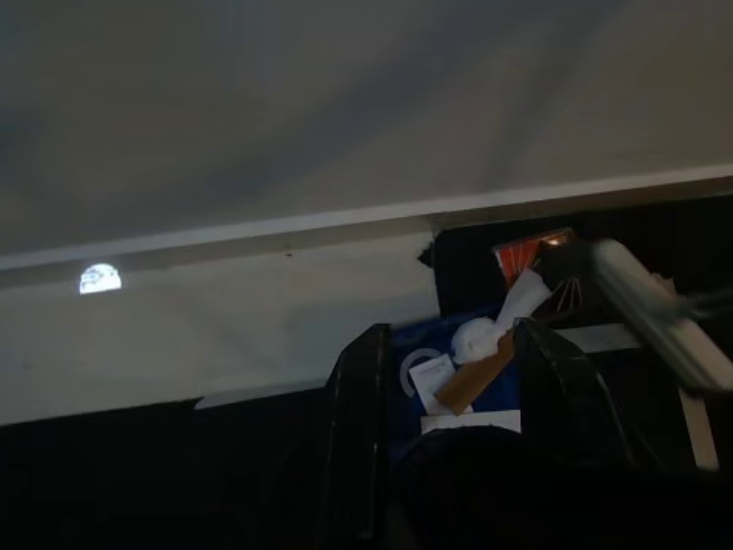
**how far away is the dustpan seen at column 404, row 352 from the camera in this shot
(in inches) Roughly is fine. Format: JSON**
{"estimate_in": 27}

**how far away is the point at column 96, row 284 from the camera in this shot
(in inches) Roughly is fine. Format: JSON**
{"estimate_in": 28}

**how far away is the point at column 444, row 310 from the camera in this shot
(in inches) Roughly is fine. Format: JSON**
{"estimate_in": 28}

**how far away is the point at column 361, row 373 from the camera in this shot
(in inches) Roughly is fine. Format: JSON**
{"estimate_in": 4}

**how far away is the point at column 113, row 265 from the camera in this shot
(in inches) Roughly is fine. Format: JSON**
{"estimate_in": 27}

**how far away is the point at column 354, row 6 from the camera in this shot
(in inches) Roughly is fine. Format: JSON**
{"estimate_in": 12}

